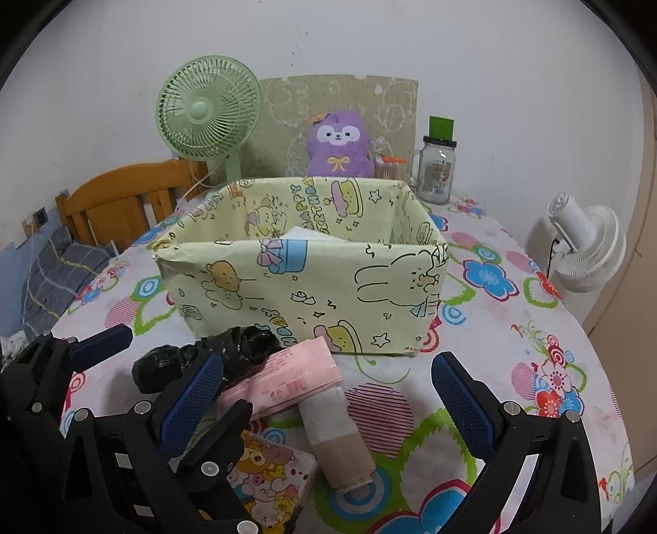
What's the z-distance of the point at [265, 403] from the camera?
Roughly 6 inches.
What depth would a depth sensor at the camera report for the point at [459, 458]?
Roughly 5 inches.
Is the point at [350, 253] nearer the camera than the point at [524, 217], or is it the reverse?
The point at [350, 253].
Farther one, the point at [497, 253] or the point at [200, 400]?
The point at [497, 253].
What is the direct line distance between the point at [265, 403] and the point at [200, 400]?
Roughly 3 inches.
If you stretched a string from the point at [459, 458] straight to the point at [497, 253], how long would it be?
Roughly 12 inches.
